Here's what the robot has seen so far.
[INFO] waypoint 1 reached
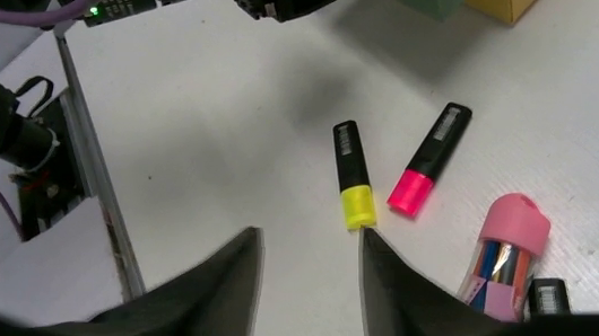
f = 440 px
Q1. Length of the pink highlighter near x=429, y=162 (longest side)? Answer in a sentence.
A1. Lengthwise, the pink highlighter near x=429, y=162 comes in at around 10.7 centimeters.

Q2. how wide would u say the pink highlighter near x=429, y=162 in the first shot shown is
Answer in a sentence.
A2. The width across the pink highlighter near x=429, y=162 in the first shot shown works out to 2.7 centimeters.

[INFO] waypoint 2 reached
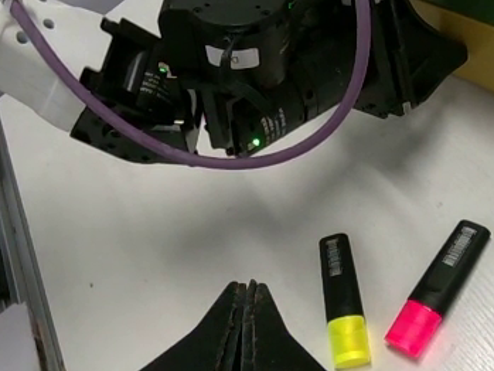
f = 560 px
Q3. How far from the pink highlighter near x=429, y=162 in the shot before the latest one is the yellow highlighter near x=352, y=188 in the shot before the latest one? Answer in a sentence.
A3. The estimated distance from the pink highlighter near x=429, y=162 in the shot before the latest one to the yellow highlighter near x=352, y=188 in the shot before the latest one is 6.9 centimeters.

